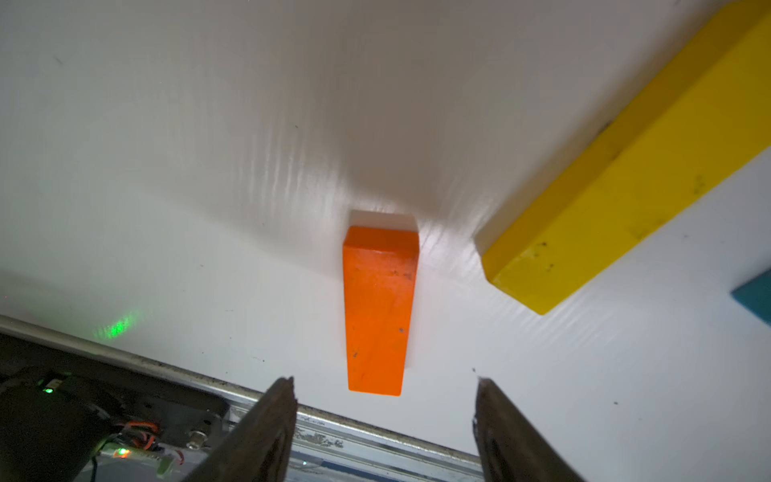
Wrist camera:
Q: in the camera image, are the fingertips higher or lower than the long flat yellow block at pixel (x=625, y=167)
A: lower
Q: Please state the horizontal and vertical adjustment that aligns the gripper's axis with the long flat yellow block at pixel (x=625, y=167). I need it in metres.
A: 0.07 meters to the right / 0.07 meters up
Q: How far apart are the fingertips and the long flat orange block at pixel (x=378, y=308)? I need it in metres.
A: 0.03 meters
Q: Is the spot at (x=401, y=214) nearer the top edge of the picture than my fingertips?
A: yes
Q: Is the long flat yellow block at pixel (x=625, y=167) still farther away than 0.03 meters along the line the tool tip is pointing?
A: no
